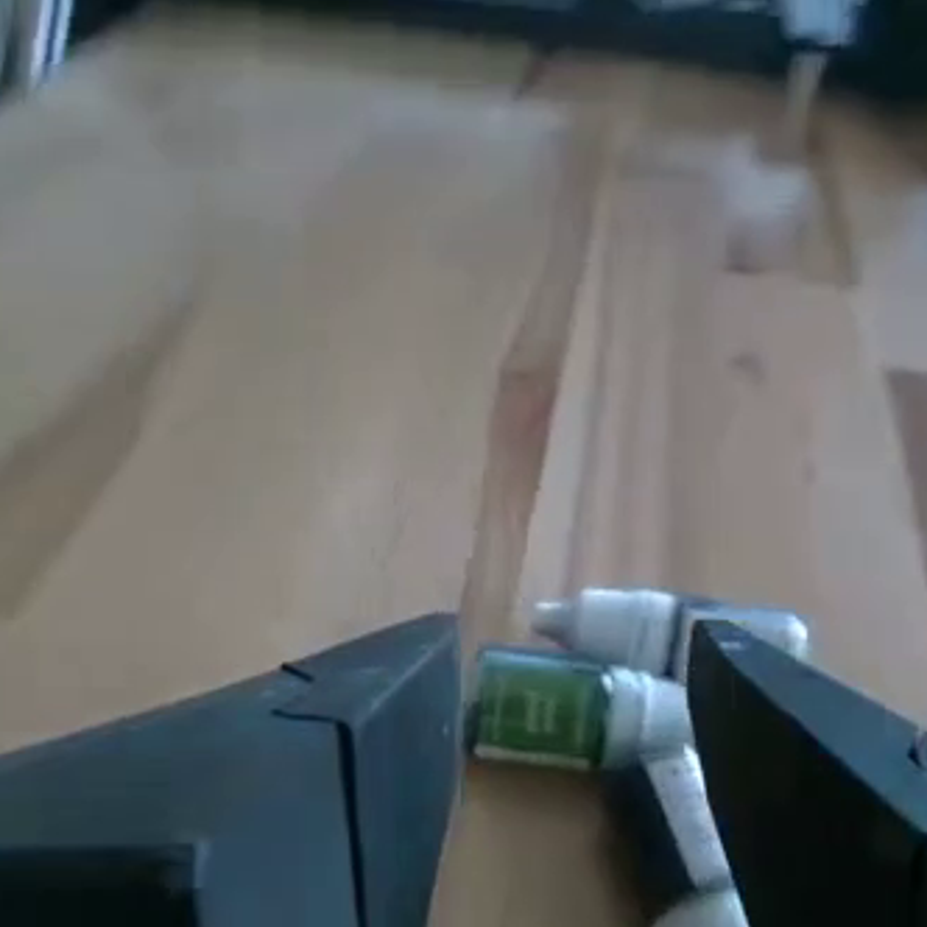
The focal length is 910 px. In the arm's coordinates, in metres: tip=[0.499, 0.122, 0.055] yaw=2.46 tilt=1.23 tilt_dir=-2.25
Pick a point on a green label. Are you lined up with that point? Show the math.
Green label: at (543, 710)
Going straight down, the gripper lands at: (562, 878)
Error right in the picture ≈ -0.003 m
Error up in the picture ≈ 0.022 m
Picture right, in the arm's axes = (cos(yaw), sin(yaw)) = (cos(2.46), sin(2.46)) = (-0.777, 0.630)
Picture up, in the arm's axes = (-sin(yaw), cos(yaw)) = (-0.630, -0.777)
Move = error right × picture right + error up × picture up = -0.003 × (-0.777, 0.630) + 0.022 × (-0.630, -0.777) = (-0.012, -0.019) m
Target = tip + move = (0.499, 0.122) + (-0.012, -0.019) = (0.487, 0.103) m
Length of the move = √((-0.012)² + (-0.019)²) = 0.022 m
Lined up (within 0.02 m)? 0.022 ≥ 0.02, so no
